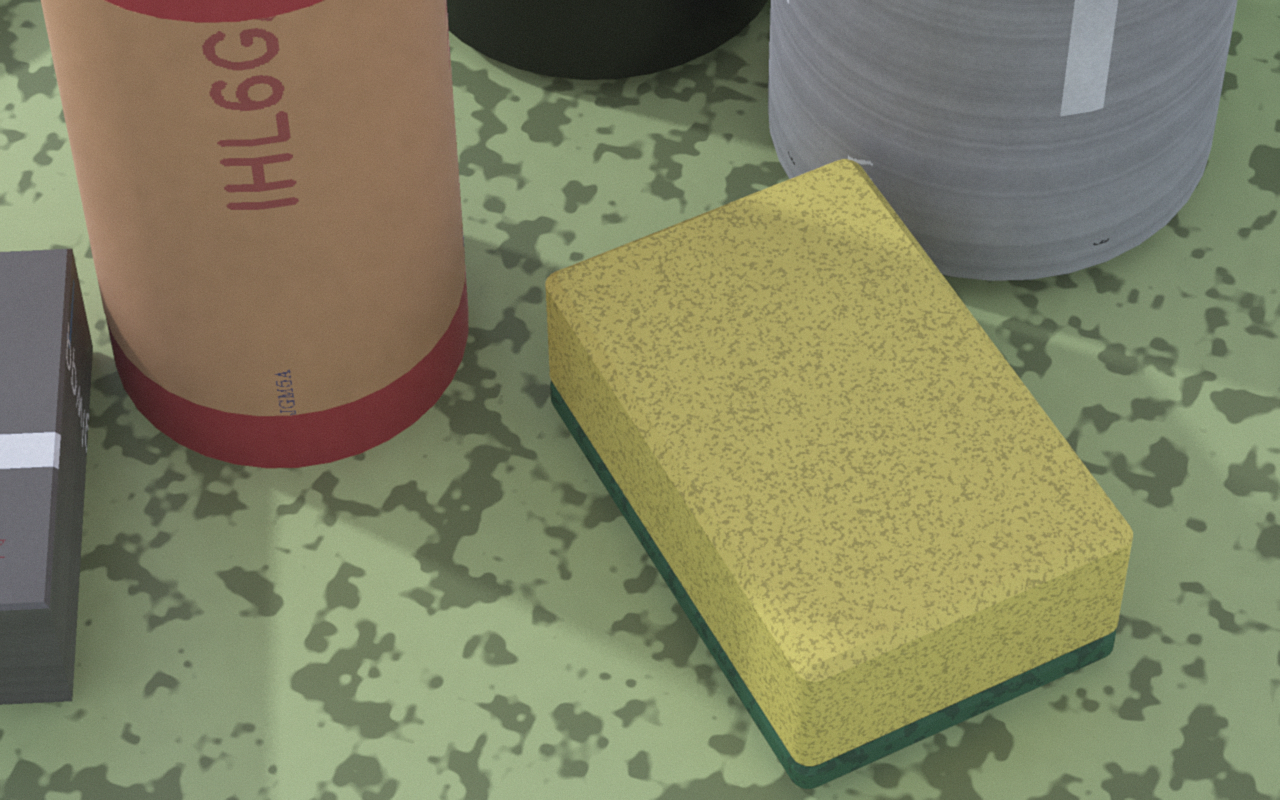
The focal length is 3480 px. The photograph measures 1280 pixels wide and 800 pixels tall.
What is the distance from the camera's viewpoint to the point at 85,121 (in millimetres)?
556

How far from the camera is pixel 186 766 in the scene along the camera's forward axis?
571 millimetres

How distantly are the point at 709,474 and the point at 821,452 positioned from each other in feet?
0.062

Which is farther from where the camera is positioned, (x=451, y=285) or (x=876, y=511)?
(x=451, y=285)

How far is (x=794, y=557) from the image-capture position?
55.3 cm

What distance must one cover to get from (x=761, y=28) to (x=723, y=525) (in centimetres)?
14.9

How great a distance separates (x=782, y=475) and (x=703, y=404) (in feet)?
0.064

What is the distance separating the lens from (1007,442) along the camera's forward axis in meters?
0.567

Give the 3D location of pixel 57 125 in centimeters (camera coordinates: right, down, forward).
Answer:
(-11.0, -5.2, 65.9)

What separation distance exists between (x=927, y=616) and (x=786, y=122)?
0.122 metres

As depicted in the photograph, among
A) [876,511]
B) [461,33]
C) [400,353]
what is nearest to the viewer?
[876,511]

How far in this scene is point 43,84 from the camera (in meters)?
0.666

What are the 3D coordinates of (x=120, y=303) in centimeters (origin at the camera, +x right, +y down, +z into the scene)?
(-8.8, -1.6, 59.2)

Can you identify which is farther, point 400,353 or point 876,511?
point 400,353

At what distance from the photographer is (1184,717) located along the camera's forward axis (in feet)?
1.886

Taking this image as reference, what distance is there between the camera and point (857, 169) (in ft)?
1.984

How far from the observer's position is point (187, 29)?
52.3 centimetres
